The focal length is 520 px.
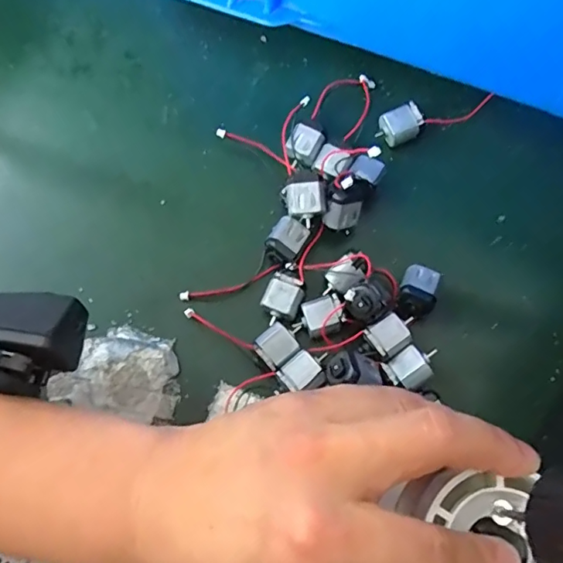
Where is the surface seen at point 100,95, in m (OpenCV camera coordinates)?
(-0.115, -0.117, 0.328)

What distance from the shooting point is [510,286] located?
280 mm

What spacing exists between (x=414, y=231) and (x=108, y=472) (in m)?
0.202

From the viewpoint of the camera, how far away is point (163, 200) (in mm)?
304

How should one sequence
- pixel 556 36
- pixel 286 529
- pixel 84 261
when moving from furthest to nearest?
pixel 84 261
pixel 556 36
pixel 286 529

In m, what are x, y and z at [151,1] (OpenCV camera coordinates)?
(-0.085, -0.183, 0.339)

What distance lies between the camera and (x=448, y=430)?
0.155 m

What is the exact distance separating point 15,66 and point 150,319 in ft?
0.655

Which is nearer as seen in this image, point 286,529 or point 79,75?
point 286,529

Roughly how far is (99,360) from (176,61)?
191 millimetres

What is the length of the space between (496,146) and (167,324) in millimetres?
217

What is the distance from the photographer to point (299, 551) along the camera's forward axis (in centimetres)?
14.0

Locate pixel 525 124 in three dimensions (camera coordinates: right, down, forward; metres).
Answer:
(0.145, -0.093, 0.308)

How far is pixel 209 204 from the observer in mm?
301

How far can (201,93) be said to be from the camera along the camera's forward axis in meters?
0.323

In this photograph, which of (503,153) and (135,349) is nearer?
(135,349)

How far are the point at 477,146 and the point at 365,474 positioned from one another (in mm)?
227

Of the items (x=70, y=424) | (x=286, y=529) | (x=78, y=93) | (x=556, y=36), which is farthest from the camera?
(x=78, y=93)

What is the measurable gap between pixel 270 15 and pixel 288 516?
0.896 ft

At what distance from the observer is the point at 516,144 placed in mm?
306

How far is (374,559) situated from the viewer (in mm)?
141

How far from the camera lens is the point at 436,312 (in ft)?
0.913

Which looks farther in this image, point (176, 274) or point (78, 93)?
point (78, 93)
